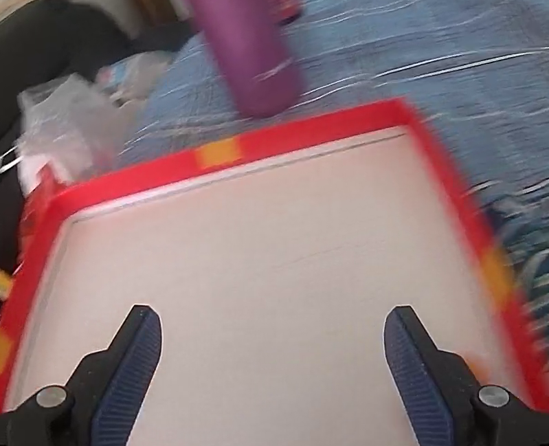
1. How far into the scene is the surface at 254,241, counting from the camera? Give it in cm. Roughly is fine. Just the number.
24
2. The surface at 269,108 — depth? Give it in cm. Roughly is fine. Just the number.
33
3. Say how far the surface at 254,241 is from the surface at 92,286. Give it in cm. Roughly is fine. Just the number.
11
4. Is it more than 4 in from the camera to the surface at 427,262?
yes
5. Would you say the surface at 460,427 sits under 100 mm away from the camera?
yes
